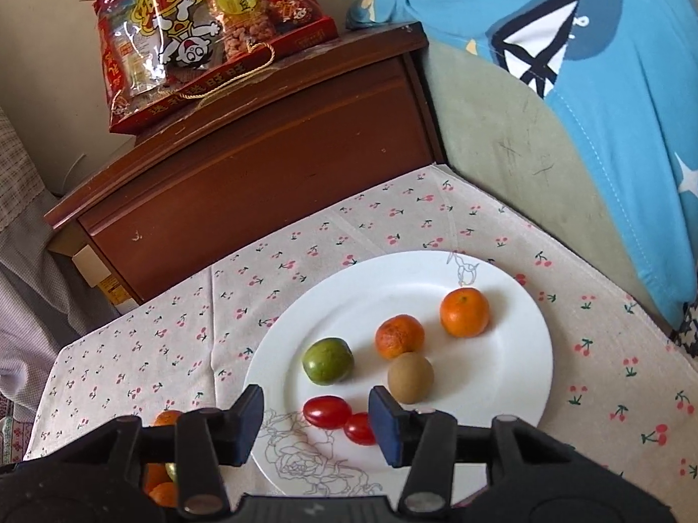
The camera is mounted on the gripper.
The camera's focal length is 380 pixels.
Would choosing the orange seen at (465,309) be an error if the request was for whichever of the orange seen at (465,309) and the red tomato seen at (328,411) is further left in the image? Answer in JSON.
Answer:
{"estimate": "yes"}
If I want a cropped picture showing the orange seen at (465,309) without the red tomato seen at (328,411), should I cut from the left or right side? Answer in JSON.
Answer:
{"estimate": "left"}
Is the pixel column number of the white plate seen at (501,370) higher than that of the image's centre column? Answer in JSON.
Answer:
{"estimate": "yes"}
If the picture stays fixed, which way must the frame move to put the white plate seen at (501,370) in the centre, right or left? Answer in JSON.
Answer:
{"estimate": "right"}
